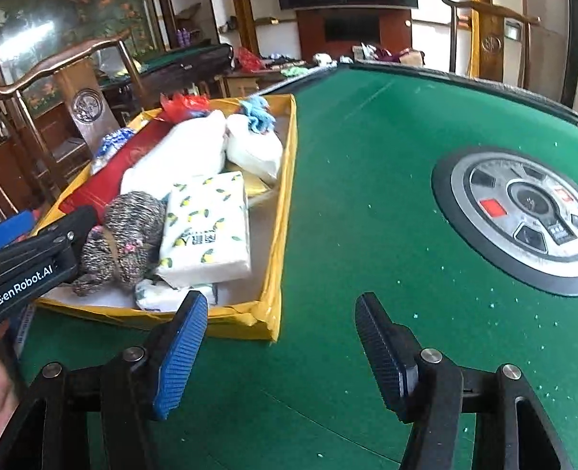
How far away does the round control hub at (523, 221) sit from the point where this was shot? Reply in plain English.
Roughly 20.5 cm from the viewpoint.

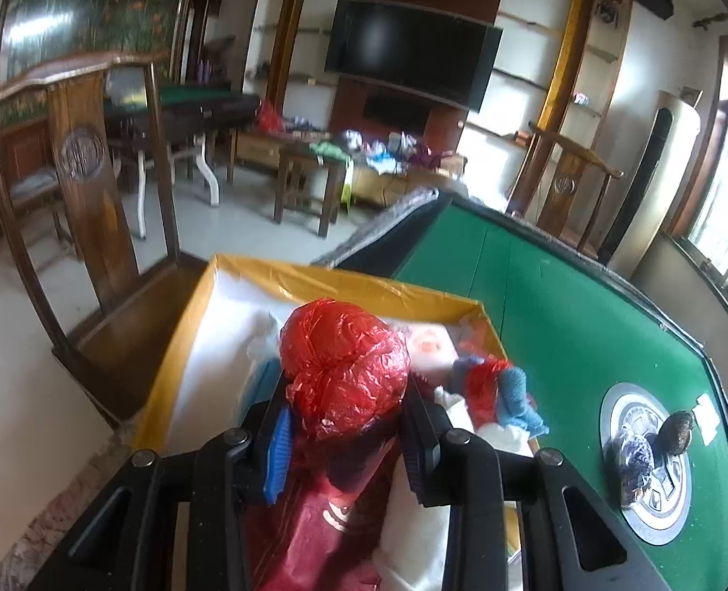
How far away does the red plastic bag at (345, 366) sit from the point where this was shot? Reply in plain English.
Roughly 9.9 cm from the viewpoint.

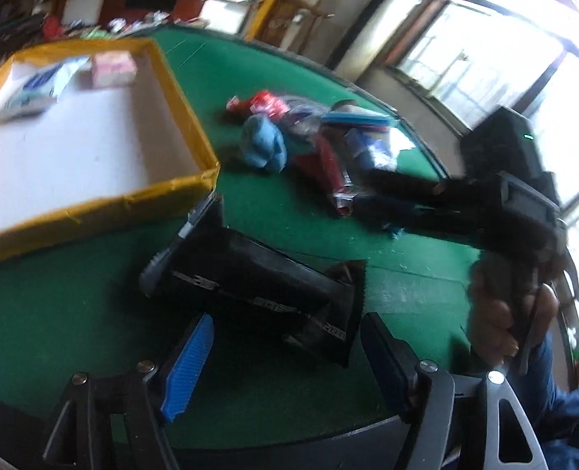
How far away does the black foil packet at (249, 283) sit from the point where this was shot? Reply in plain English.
Roughly 12.1 cm from the viewpoint.

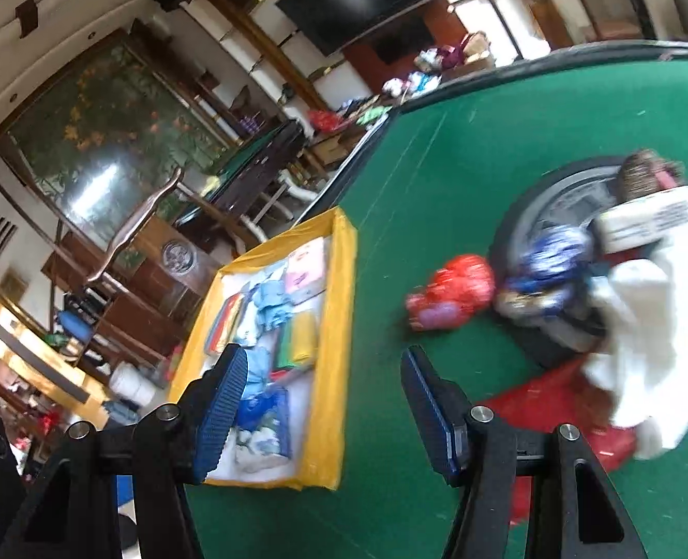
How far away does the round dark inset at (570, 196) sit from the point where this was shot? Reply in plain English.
Roughly 21.9 cm from the viewpoint.

